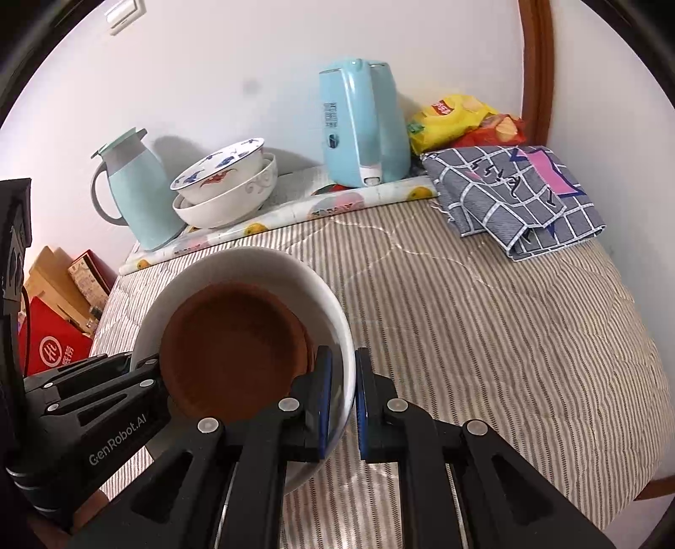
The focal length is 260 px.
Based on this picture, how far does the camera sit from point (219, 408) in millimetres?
103

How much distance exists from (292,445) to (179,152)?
580 mm

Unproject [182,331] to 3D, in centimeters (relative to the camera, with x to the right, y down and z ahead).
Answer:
(-7.9, 2.2, 11.0)

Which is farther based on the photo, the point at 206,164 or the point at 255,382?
the point at 206,164

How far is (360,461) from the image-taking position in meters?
0.18

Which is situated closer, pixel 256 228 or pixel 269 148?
pixel 256 228

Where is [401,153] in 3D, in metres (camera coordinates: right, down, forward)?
(0.092, -0.209, 0.359)

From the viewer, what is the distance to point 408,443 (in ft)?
0.20

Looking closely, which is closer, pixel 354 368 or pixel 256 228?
pixel 354 368

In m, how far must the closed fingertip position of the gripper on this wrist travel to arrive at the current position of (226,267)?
0.08

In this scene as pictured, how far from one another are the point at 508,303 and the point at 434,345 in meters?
0.10

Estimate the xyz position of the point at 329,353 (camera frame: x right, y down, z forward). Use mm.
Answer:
(-6, 29, 110)

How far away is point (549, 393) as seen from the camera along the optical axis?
0.17 m

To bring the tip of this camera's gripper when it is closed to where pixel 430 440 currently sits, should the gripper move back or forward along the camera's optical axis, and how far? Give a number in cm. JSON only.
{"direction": "back", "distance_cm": 6.8}

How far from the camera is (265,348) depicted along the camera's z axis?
12.4 cm

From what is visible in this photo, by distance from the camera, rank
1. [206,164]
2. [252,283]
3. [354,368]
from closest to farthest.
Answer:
1. [354,368]
2. [252,283]
3. [206,164]

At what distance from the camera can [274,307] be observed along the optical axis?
12.3 centimetres

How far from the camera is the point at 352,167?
1.183 feet

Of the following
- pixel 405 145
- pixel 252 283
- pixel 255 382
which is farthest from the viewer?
pixel 405 145

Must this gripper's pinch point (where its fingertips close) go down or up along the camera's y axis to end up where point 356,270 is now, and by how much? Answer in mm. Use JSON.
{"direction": "up", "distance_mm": 57}

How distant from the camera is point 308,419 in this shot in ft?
0.24

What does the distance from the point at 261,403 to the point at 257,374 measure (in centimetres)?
1.5

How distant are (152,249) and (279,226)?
11.37 inches

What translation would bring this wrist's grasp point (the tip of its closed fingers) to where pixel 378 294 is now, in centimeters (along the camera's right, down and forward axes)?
(3.7, -3.0, 14.6)

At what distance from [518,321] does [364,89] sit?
309mm

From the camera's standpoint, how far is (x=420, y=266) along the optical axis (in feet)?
0.94

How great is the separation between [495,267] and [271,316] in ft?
0.86
